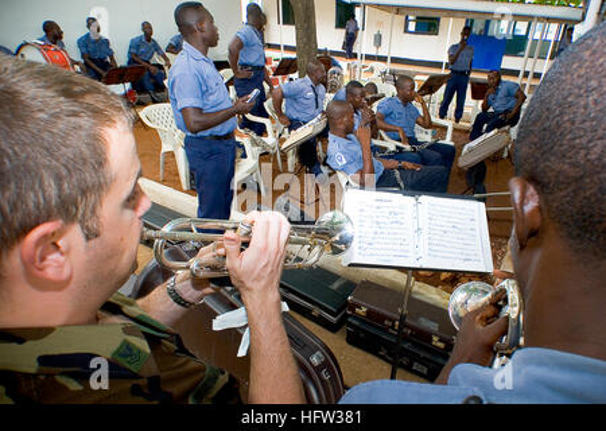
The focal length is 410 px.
How long is the trumpet bell near 467,301 at its longest point in centimetres? Answer in JSON.
Answer: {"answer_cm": 11.9}
At what distance from the camera does the trumpet bell near 467,301 appear in centimetres? Answer in JSON.
Answer: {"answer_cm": 98.6}
